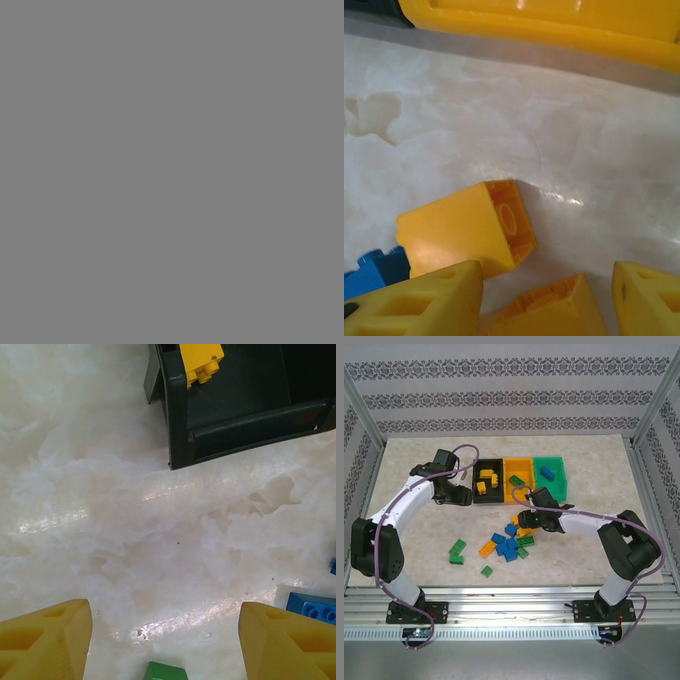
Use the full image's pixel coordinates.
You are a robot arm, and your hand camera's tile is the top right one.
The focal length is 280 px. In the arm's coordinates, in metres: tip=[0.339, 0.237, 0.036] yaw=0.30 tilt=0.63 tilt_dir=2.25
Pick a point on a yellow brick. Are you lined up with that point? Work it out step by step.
Yellow brick: at (540, 316)
Going straight down, the gripper lands at: (564, 260)
Offset right in the picture ≈ 0.000 m
Offset up in the picture ≈ -0.009 m
Picture right, in the arm's axes = (cos(yaw), sin(yaw)) = (cos(0.30), sin(0.30)) = (0.955, 0.296)
Picture up, in the arm's axes = (-sin(yaw), cos(yaw)) = (-0.296, 0.955)
Move = offset right × picture right + offset up × picture up = 0.000 × (0.955, 0.296) + (-0.009) × (-0.296, 0.955) = (0.003, -0.009) m
Target = tip + move = (0.339, 0.237) + (0.003, -0.009) = (0.342, 0.228) m
Distance to move = √(0.003² + (-0.009)²) = 0.009 m
Lined up (within 0.02 m)? 0.009 < 0.02, so yes
